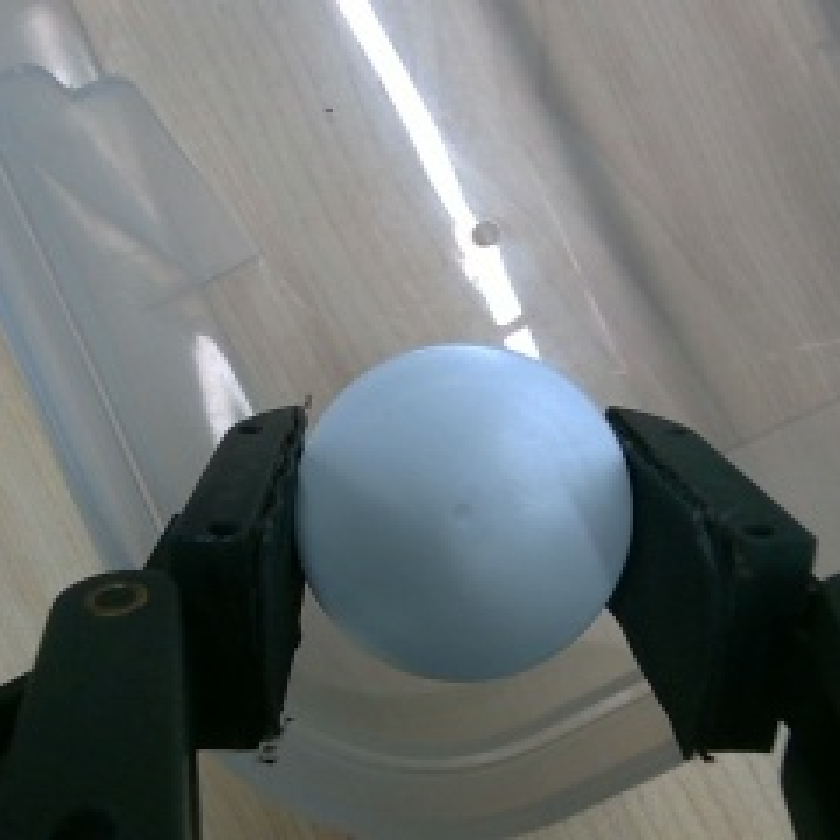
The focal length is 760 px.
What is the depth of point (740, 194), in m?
0.187
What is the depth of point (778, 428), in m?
0.185
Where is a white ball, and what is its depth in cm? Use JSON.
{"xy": [463, 495], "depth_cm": 8.5}
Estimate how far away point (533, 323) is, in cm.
18.6
